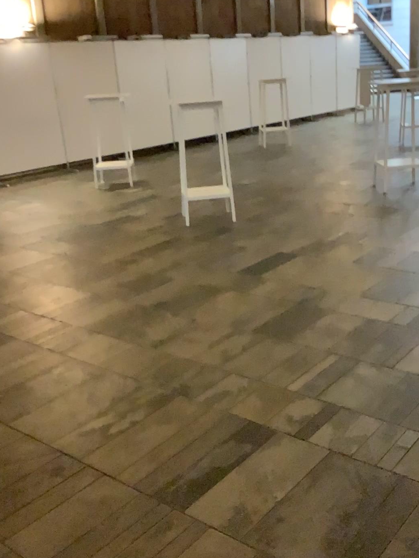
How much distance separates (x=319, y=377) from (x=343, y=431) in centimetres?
48

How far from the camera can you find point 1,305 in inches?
174

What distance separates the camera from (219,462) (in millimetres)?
2552

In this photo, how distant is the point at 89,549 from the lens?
7.08 ft

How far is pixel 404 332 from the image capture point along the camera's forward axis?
3.50 metres

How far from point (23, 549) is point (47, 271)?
119 inches

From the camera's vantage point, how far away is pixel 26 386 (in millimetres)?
3277

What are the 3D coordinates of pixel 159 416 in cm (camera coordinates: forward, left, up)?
(290, 22, -61)

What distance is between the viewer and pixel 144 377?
3.26 meters

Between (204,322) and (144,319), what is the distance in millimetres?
385

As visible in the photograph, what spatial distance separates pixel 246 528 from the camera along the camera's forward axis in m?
2.18

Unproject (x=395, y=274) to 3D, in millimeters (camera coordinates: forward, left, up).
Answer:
(4315, -1251, 29)

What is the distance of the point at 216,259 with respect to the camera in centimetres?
493

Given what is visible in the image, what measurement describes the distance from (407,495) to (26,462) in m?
1.47

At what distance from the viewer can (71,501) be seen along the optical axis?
7.86 feet

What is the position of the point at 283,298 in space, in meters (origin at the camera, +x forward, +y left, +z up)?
(4.08, -0.47, -0.12)
